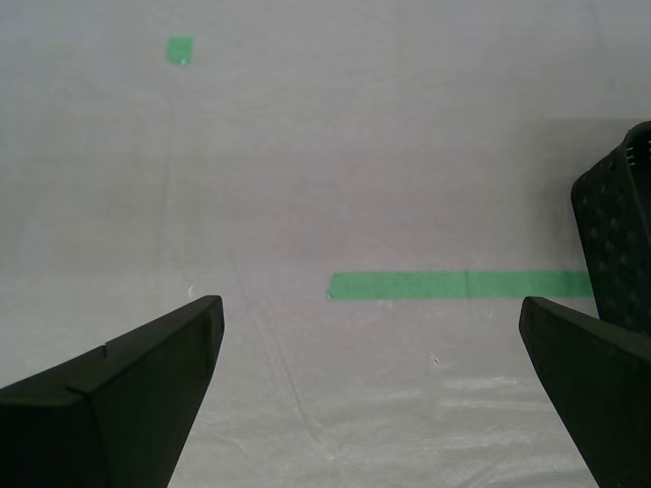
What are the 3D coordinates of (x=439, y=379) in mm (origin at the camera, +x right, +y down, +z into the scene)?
(67, 83, 251)

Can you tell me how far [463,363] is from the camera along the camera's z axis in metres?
0.255

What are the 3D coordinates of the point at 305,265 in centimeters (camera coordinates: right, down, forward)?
(-1.9, 1.2, 26.6)

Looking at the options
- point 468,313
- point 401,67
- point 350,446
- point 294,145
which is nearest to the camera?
point 350,446

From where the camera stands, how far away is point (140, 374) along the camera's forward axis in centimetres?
6.9

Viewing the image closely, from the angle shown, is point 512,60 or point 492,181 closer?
point 492,181

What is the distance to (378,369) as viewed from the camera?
25.0 cm

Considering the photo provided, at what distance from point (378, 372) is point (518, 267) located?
122 mm

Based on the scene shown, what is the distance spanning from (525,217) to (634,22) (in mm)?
217

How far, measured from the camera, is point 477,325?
263 millimetres

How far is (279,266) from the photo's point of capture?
26.5cm

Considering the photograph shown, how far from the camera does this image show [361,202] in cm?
28.1

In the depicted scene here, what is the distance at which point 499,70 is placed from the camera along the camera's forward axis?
0.319 meters

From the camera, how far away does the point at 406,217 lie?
280 millimetres

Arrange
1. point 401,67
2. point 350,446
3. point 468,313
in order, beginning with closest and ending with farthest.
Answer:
point 350,446 < point 468,313 < point 401,67

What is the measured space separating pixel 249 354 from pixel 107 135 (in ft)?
0.617

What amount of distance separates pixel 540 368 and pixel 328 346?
16.8cm

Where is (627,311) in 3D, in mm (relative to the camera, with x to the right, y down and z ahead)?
(184, 40, 248)

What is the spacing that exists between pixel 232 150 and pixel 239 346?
0.449 ft

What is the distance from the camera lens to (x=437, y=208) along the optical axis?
283mm

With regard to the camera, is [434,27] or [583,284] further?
[434,27]

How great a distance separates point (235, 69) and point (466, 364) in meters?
0.271

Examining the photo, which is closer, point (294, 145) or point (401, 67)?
point (294, 145)
